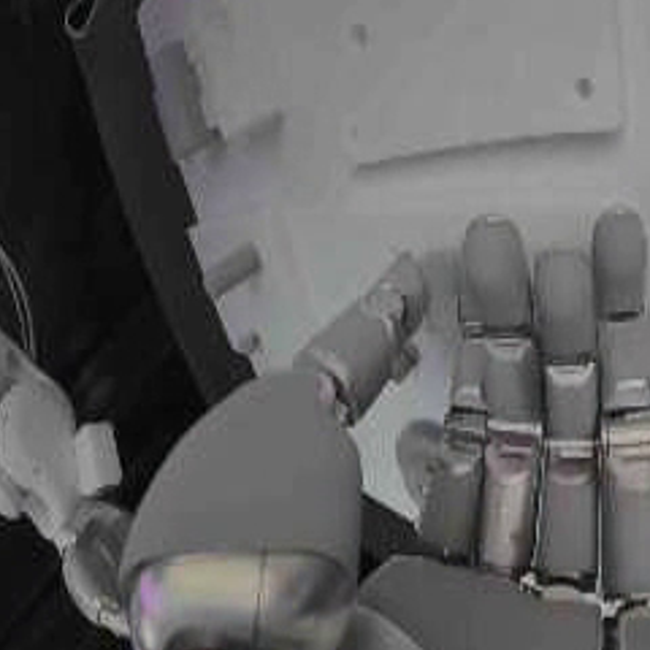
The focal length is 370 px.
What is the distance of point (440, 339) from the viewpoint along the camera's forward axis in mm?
167

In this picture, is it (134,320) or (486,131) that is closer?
(486,131)

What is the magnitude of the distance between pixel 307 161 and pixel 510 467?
151 millimetres

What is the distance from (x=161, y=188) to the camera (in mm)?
400

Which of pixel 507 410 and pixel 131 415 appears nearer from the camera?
pixel 507 410

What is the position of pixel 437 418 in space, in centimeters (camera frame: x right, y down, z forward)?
(6.2, 4.2, 19.6)

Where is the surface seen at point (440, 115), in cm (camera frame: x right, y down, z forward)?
(3.7, -5.8, 11.4)

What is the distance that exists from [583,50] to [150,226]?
21.32 inches

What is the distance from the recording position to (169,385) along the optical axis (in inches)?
48.90

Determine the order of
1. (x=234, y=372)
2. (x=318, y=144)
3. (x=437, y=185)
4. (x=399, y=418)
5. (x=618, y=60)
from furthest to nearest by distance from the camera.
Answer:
(x=234, y=372) > (x=399, y=418) > (x=318, y=144) > (x=437, y=185) > (x=618, y=60)

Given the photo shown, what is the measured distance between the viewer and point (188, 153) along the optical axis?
0.227 m

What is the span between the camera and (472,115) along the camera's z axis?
105 millimetres

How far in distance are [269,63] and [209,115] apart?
63 millimetres

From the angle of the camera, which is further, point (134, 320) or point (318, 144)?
point (134, 320)

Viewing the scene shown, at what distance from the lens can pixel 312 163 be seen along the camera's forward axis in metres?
0.183

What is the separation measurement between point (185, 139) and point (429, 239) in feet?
0.554

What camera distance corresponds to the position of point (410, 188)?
0.479ft

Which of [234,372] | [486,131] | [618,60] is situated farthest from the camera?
[234,372]

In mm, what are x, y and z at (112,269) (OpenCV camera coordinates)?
(-633, -134, 1013)

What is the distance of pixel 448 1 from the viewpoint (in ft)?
0.312

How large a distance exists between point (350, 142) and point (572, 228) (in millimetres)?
94

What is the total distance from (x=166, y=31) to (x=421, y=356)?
0.847 feet

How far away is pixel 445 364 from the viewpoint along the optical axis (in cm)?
17.2
